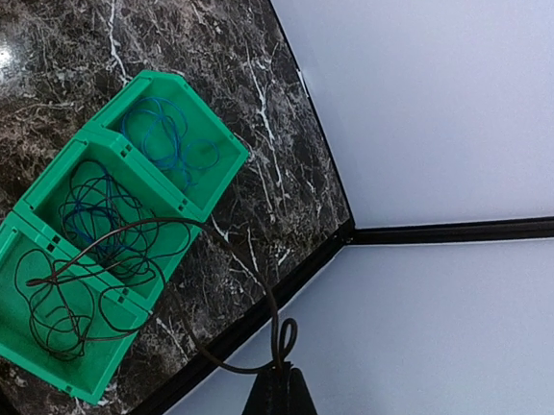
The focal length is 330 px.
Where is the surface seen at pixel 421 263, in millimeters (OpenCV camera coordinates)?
(276, 106, 581)

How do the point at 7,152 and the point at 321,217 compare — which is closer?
the point at 7,152

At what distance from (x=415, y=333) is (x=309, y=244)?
0.890ft

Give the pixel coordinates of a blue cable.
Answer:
[163,132]

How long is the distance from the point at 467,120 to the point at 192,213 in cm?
49.4

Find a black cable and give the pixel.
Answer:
(252, 267)

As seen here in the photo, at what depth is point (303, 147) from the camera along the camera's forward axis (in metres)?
0.641

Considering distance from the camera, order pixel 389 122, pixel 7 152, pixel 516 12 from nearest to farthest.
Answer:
1. pixel 7 152
2. pixel 516 12
3. pixel 389 122

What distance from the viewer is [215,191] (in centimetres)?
39.6

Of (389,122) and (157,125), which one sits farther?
(389,122)

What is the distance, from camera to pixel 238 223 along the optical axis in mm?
514

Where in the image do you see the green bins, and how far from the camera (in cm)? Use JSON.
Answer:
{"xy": [202, 181], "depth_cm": 43.6}

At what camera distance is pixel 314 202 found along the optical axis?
648mm

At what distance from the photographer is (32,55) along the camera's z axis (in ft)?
0.994

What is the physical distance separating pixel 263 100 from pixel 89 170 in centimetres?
33.5

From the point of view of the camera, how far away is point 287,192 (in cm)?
59.7

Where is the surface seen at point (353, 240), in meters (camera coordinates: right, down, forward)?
(0.183, 0.079, 0.774)

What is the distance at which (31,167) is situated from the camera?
306mm

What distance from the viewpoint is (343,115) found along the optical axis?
67.4cm

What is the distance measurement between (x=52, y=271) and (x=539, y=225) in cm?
75.2
